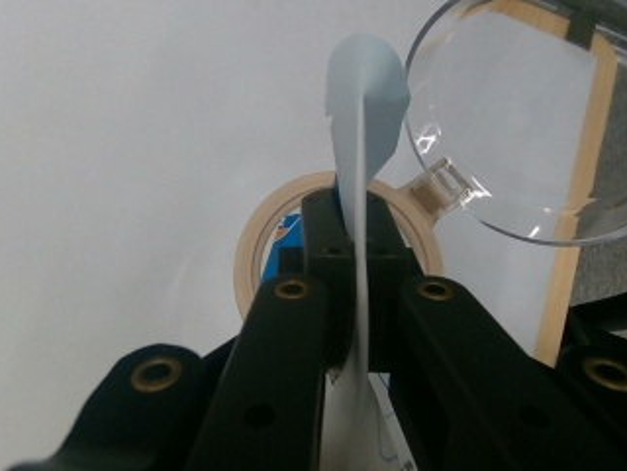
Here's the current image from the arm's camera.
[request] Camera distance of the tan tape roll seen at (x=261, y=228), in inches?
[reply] 6.2in
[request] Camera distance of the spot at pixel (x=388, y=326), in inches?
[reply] 3.4in
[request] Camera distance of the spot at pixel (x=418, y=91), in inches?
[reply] 4.8in
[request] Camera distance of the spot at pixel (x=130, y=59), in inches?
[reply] 10.4in
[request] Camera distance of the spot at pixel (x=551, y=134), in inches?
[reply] 11.5in
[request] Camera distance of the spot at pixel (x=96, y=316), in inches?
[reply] 9.1in
